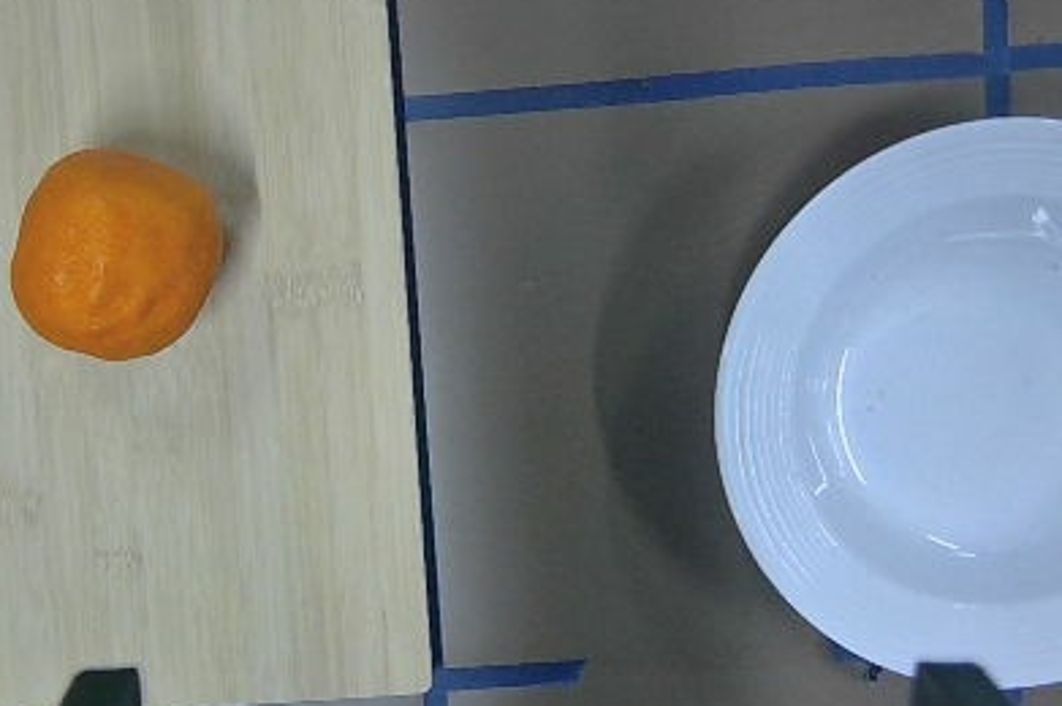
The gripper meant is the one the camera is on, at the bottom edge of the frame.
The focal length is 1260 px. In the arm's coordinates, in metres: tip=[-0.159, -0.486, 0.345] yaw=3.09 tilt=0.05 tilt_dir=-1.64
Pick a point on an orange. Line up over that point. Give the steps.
Orange: pixel (118, 256)
Spot straight below the gripper: (455, 333)
Error right in the image ≈ -0.114 m
Error up in the image ≈ 0.040 m
Image right, in the arm's axes = (cos(yaw), sin(yaw)) = (cos(3.09), sin(3.09)) = (-0.999, 0.052)
Image up, in the arm's axes = (-sin(yaw), cos(yaw)) = (-0.052, -0.999)
Move = error right · image right + error up · image up = -0.114 · (-0.999, 0.052) + 0.040 · (-0.052, -0.999) = (0.112, -0.046) m
Target = tip + move = (-0.159, -0.486) + (0.112, -0.046) = (-0.047, -0.532) m
Length of the move = √(0.112² + (-0.046)²) = 0.121 m
Lined up before moving (within 0.02 m)? 0.121 ≥ 0.02, so no
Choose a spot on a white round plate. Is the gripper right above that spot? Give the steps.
White round plate: pixel (998, 378)
Spot straight below the gripper: (455, 333)
Error right in the image ≈ 0.220 m
Error up in the image ≈ -0.025 m
Image right, in the arm's axes = (cos(yaw), sin(yaw)) = (cos(3.09), sin(3.09)) = (-0.999, 0.052)
Image up, in the arm's axes = (-sin(yaw), cos(yaw)) = (-0.052, -0.999)
Move = error right · image right + error up · image up = 0.220 · (-0.999, 0.052) + (-0.025) · (-0.052, -0.999) = (-0.218, 0.036) m
Target = tip + move = (-0.159, -0.486) + (-0.218, 0.036) = (-0.377, -0.450) m
Length of the move = √((-0.218)² + 0.036²) = 0.221 m
Lined up (within 0.02 m)? 0.221 ≥ 0.02, so no
